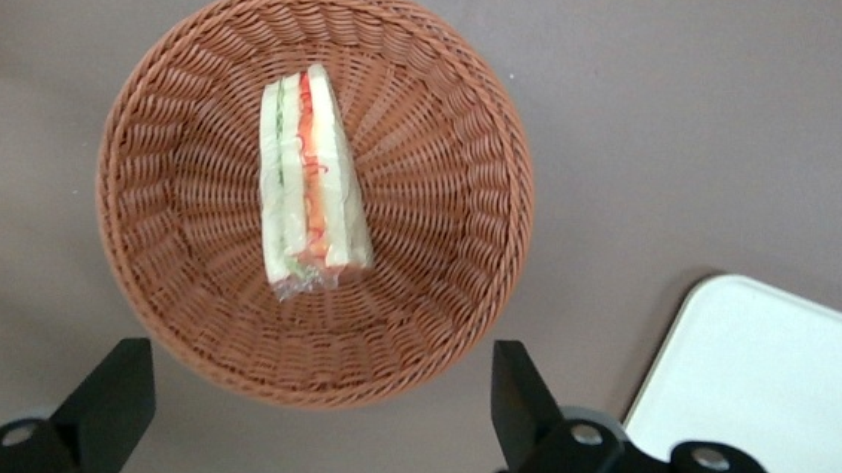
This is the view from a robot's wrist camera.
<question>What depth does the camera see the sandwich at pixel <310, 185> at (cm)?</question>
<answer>Around 33.3 cm.</answer>
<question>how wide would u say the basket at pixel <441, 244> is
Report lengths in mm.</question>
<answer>About 289 mm.</answer>
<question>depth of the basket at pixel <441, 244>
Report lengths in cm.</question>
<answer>Looks like 42.8 cm.</answer>
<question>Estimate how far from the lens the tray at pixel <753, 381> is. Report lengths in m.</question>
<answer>Around 0.450 m.</answer>
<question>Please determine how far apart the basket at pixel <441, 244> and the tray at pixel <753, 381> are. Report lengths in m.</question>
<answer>About 0.273 m.</answer>
